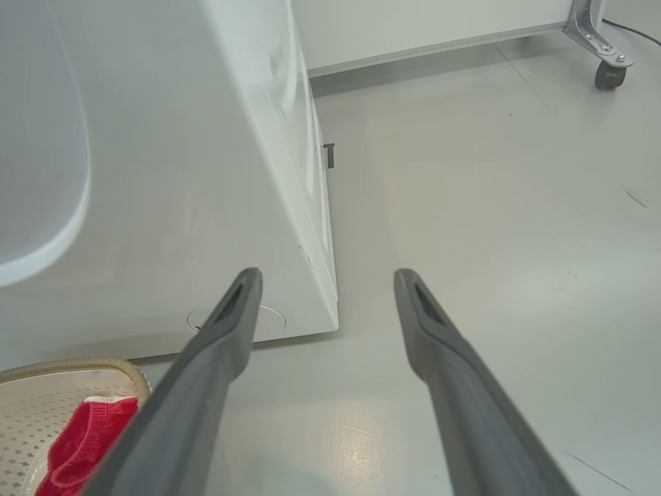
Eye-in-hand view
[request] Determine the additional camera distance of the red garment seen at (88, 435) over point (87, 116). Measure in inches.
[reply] About 4.4 in.
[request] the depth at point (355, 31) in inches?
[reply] About 27.9 in.
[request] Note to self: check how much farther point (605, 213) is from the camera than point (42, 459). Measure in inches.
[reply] About 5.3 in.
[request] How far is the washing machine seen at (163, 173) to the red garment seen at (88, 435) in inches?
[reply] About 10.8 in.
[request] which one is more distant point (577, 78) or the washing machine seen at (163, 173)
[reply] Point (577, 78).
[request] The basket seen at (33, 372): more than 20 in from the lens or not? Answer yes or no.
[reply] No.
